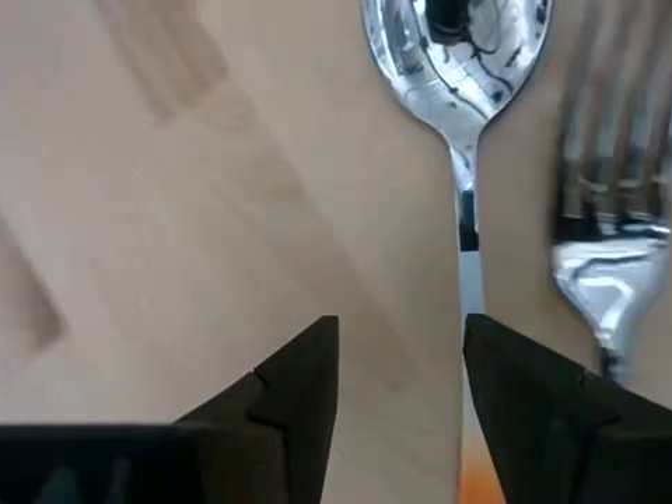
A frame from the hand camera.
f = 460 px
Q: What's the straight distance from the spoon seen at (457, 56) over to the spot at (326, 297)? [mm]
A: 67 millimetres.
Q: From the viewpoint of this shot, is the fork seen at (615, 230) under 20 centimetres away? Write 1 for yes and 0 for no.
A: 1
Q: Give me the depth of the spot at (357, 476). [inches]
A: 4.8 inches.
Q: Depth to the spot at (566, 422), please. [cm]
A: 6.2 centimetres.
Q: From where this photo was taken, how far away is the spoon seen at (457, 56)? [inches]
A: 4.1 inches.
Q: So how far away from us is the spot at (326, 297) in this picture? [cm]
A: 12.0 centimetres.
